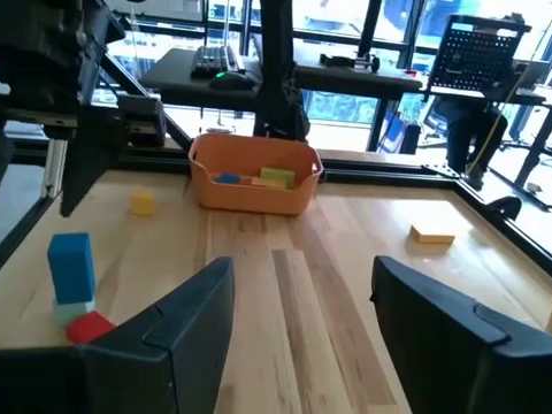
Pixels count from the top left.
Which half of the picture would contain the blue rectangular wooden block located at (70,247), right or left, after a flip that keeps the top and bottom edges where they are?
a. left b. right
b

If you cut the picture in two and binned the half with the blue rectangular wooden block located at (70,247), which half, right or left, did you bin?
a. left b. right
a

